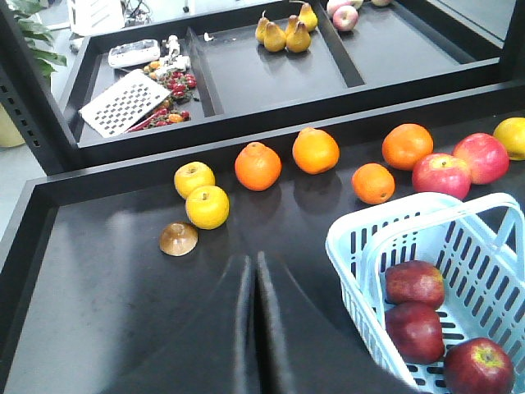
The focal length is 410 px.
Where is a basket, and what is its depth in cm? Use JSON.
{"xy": [441, 237], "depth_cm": 58.6}
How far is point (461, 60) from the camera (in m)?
1.12
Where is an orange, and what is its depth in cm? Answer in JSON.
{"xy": [408, 143], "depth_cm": 76.6}
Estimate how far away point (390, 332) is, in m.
0.52
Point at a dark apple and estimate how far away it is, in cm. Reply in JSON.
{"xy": [413, 324], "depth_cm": 50.8}
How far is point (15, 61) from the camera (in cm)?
71.6
